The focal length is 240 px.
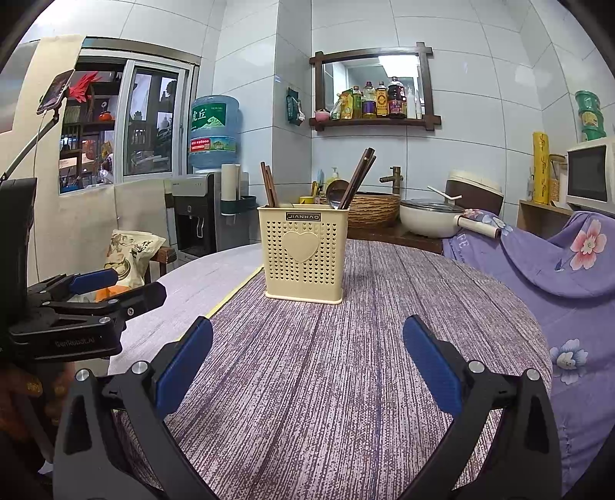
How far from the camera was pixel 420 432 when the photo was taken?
5.58 inches

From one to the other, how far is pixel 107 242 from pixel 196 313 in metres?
0.915

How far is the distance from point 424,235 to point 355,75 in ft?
3.522

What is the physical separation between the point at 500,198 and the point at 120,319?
1235mm

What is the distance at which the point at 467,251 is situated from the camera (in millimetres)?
700

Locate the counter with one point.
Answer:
[346, 365]

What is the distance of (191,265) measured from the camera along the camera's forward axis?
1.781 ft

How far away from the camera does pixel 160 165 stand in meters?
1.087

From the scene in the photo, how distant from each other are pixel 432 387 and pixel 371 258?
54.7 cm

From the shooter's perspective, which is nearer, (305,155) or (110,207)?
(110,207)

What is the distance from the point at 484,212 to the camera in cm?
74.2

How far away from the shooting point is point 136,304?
0.121 metres

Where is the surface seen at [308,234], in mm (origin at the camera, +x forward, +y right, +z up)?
(356, 2, 21)

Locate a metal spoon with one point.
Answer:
(336, 192)

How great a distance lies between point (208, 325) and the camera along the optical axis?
100mm

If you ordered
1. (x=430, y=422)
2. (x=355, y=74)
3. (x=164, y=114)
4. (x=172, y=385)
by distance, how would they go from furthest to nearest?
1. (x=355, y=74)
2. (x=164, y=114)
3. (x=430, y=422)
4. (x=172, y=385)

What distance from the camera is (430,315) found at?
0.328m

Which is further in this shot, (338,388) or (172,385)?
(338,388)

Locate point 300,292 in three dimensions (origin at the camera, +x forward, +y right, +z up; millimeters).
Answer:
(391, -10, -74)

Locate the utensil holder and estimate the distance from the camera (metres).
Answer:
[303,253], 0.367 metres
